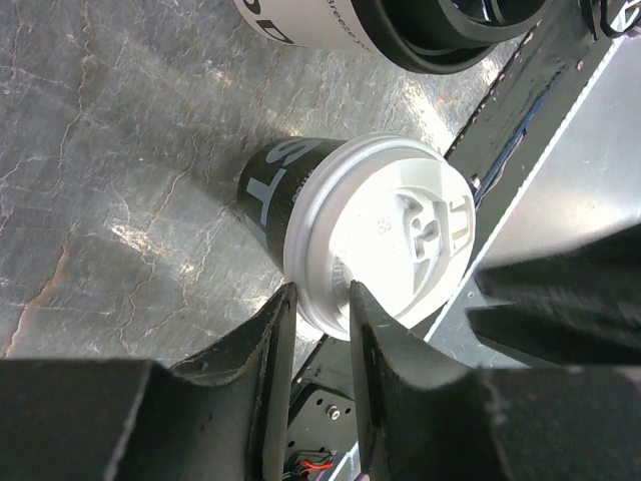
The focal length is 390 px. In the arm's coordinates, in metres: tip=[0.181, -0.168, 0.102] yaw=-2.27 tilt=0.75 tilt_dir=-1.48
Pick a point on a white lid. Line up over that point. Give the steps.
White lid: pixel (382, 219)
Spot straight below the gripper: (321, 291)
Error right in the image ≈ 0.023 m
Error up in the image ≈ 0.026 m
Image right, in the arm's axes = (cos(yaw), sin(yaw)) = (cos(-2.27), sin(-2.27)) = (-0.644, -0.765)
Image up, in the arm's axes = (-sin(yaw), cos(yaw)) = (0.765, -0.644)
Move = error right × image right + error up × image up = 0.023 × (-0.644, -0.765) + 0.026 × (0.765, -0.644) = (0.005, -0.034) m
Goal = tip + move = (0.181, -0.168) + (0.005, -0.034) = (0.186, -0.202) m
Length of the move = √(0.005² + (-0.034)²) = 0.034 m
Lined up before moving (within 0.02 m)? 0.034 ≥ 0.02, so no
